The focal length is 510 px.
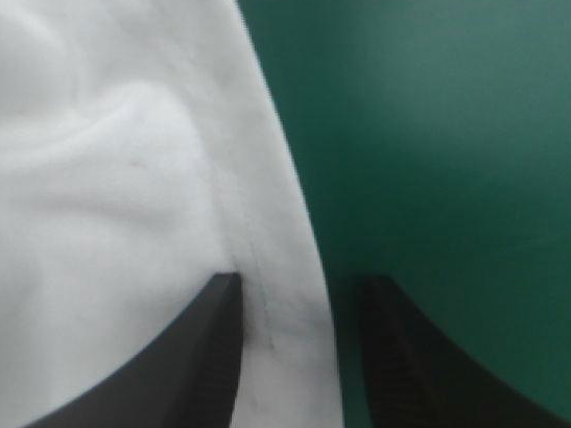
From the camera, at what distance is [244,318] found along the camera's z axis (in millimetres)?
123

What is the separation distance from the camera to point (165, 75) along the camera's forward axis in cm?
10.3

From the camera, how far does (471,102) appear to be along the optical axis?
0.339ft

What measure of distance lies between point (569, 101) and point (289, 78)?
0.186ft

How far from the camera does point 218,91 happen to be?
0.102 metres

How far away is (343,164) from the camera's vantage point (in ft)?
0.360

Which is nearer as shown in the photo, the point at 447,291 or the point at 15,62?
the point at 15,62

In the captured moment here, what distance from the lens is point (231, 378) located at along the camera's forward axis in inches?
4.39

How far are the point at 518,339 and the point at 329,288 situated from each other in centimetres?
4.8

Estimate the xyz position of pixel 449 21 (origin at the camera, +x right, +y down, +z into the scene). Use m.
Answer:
(0.032, -0.037, 0.097)

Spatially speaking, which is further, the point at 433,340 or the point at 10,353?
the point at 10,353

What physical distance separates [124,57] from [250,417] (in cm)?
9.0

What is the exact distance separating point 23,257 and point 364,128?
80 mm

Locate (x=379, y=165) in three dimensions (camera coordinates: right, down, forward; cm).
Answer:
(2.0, -1.0, 11.0)

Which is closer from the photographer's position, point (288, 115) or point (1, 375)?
point (288, 115)

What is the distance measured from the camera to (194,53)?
9.9 centimetres

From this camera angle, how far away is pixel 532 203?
0.112 m

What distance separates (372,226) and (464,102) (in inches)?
1.29

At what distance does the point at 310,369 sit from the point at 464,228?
4.9cm

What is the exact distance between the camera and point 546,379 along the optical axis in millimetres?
131

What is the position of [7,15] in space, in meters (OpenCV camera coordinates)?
(-0.052, -0.037, 0.096)
